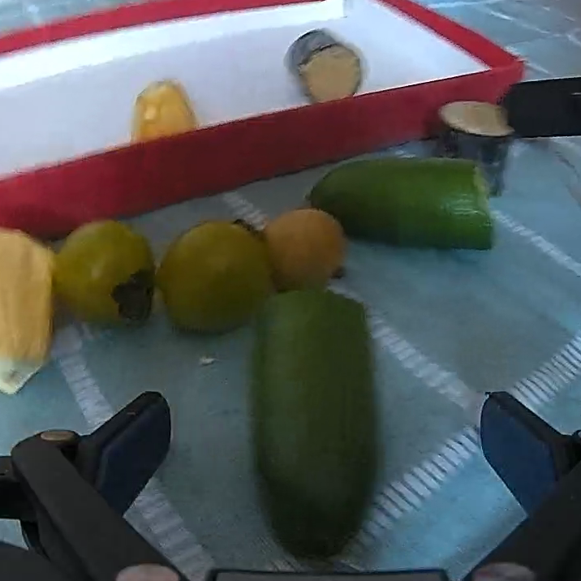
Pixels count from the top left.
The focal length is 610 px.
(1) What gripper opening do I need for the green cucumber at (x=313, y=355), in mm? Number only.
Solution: 30
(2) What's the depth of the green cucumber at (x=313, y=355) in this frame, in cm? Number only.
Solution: 15.0
